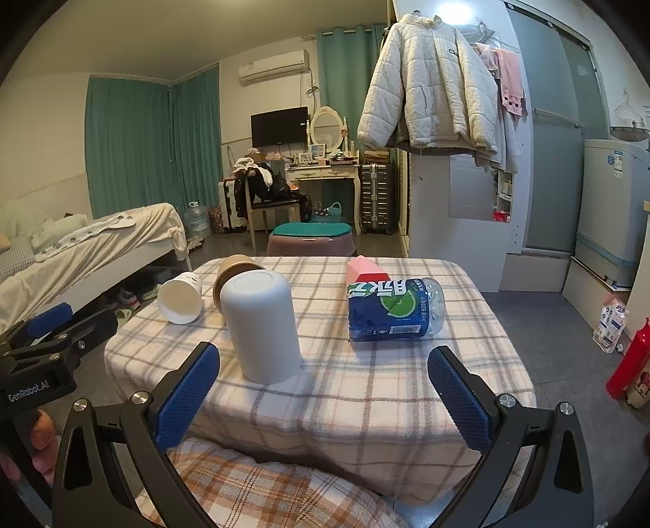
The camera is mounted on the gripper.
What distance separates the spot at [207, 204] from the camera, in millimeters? Approximately 3290 millimeters.
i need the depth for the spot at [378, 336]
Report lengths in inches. Approximately 10.7 inches.
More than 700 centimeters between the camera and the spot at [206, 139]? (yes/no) No.
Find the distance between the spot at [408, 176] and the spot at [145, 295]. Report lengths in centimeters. Approximately 219.2 centimeters.
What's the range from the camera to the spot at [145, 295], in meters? Approximately 1.453 meters.
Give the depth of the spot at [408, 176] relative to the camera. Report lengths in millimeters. Approximately 1820 millimeters.
